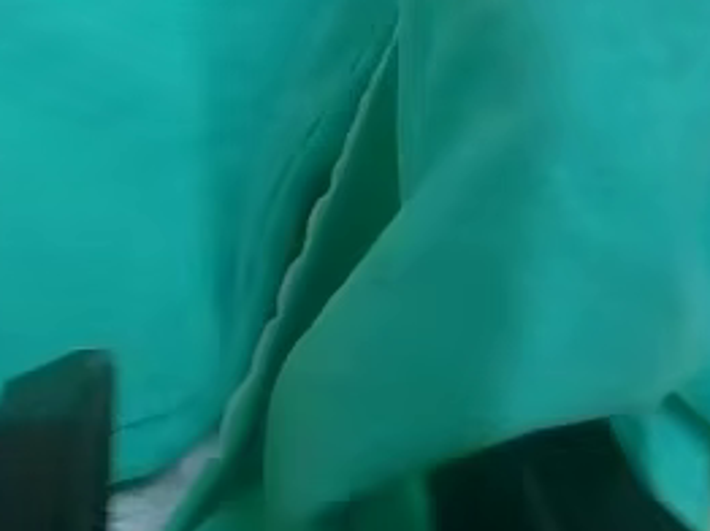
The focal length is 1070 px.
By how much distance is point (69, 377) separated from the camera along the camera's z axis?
83 mm

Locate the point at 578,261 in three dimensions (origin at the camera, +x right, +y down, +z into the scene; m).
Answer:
(0.014, 0.000, 0.070)

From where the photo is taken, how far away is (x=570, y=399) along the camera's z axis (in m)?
0.071

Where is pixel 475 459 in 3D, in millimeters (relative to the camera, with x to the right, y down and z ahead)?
(8, 13, 72)

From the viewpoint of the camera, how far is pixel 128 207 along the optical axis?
0.142 metres

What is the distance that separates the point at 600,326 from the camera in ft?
0.232

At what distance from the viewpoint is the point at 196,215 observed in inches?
5.50

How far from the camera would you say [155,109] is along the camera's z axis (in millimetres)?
151

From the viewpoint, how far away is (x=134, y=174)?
14.6cm

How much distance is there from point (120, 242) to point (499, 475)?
0.081 meters

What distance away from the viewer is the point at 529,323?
7.0cm

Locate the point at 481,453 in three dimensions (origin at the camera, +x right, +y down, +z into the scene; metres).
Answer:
(0.008, 0.012, 0.072)

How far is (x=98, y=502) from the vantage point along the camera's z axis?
76 millimetres
